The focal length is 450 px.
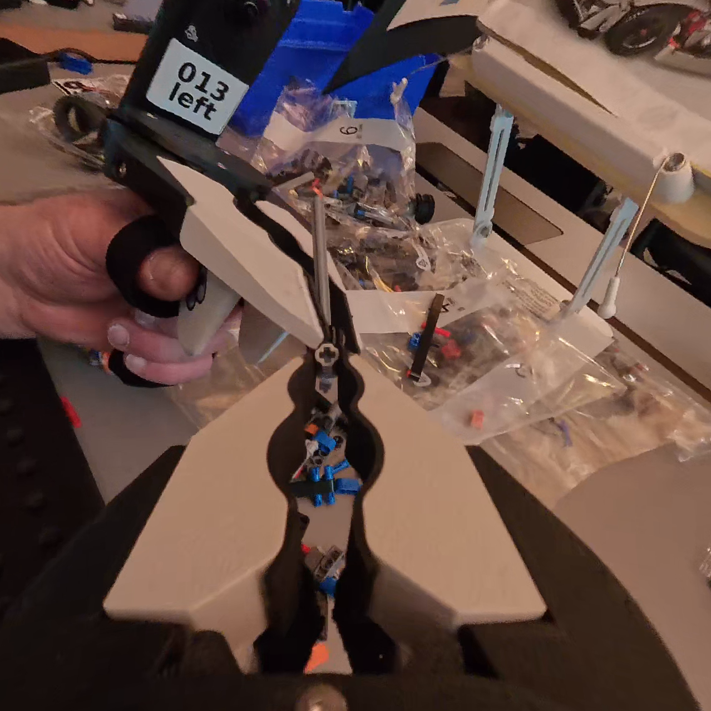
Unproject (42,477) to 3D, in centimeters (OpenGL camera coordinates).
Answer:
(-16.3, -6.4, -21.6)

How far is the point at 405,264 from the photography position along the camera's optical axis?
40.8 centimetres

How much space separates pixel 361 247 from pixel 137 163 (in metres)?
0.27

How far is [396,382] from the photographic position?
1.137ft

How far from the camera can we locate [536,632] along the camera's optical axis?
59 mm

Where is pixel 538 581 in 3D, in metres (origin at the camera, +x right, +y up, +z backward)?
(0.027, -0.035, -0.066)

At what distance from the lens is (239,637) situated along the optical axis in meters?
0.07

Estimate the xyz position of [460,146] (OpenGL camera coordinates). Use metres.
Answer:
(0.162, 0.323, -0.762)

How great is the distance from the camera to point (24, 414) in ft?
0.78

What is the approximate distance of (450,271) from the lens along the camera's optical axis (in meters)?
0.43

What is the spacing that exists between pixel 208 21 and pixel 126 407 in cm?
20.9

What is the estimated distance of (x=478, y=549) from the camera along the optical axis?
0.07 m

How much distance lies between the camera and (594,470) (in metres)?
0.34

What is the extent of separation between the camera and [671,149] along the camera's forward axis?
0.30m
